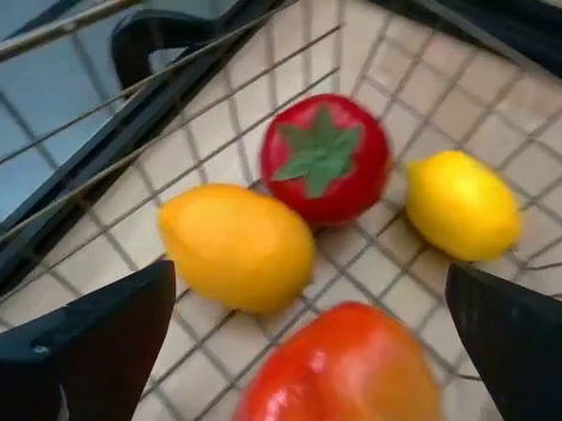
The spot at column 32, row 103 is at a depth of 24.7 centimeters.
The red tomato @ column 323, row 158 is at a depth of 18.4 centimeters.
Seen from the camera, the yellow lemon @ column 235, row 247 lies at a depth of 16.8 centimeters.
